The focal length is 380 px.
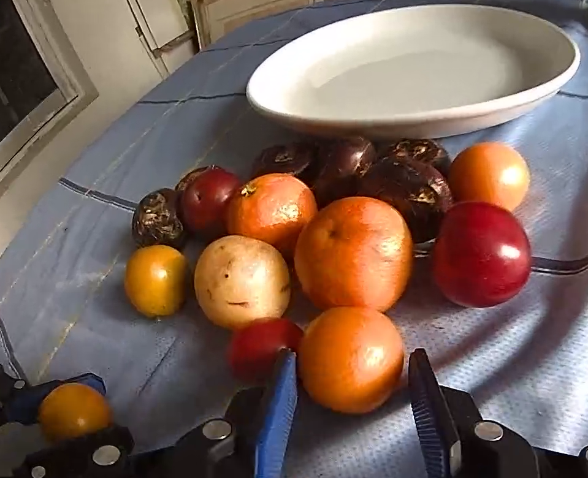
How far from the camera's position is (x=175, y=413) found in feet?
0.500

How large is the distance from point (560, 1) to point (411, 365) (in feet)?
1.832

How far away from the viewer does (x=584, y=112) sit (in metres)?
0.189

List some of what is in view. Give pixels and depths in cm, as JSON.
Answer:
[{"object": "white plate", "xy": [547, 86], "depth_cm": 16.0}, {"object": "larger orange", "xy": [355, 250], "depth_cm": 13.3}, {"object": "small orange", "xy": [350, 358], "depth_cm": 11.1}, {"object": "small red fruit", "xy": [263, 347], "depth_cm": 13.3}]

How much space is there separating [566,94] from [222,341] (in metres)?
0.282

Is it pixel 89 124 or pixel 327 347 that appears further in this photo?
pixel 89 124

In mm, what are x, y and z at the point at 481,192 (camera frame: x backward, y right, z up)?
(-146, 79, 21)

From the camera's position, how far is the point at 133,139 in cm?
42.5

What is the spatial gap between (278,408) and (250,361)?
0.043m

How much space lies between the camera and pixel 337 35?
349 millimetres

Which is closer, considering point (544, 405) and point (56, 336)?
point (544, 405)

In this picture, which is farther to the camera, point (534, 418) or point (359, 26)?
point (359, 26)

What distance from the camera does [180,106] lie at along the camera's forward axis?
1.437ft

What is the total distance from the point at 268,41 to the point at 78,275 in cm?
43.1

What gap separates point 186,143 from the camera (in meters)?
0.351

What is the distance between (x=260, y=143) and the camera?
29.0 centimetres

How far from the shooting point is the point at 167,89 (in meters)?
0.524

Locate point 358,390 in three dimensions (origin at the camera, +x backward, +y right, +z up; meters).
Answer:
(-0.109, 0.019, -0.047)
